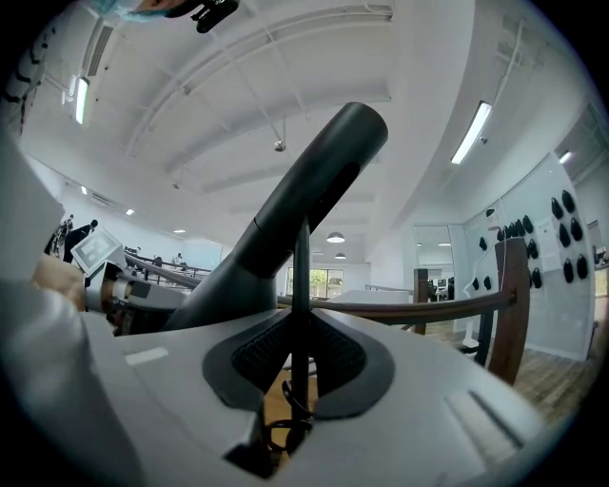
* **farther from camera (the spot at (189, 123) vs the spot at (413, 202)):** The spot at (189, 123).
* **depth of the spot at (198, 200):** 495 cm.
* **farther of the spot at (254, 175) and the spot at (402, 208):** The spot at (254, 175).
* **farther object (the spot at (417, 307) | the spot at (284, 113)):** The spot at (284, 113).
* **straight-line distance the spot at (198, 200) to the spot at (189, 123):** 336 cm.
